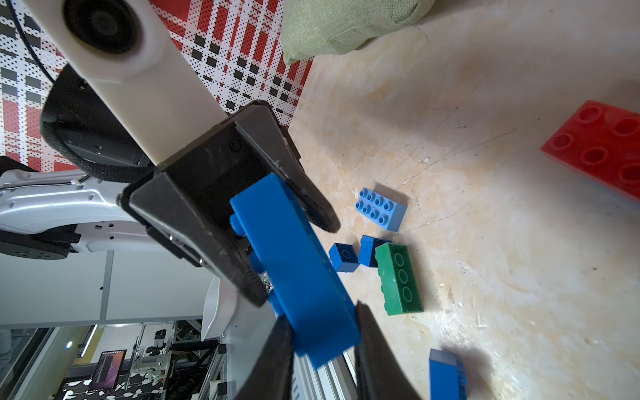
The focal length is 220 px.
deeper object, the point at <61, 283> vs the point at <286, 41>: point at <61, 283>
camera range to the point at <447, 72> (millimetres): 255
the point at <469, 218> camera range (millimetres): 205
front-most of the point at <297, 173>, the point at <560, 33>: point at <297, 173>
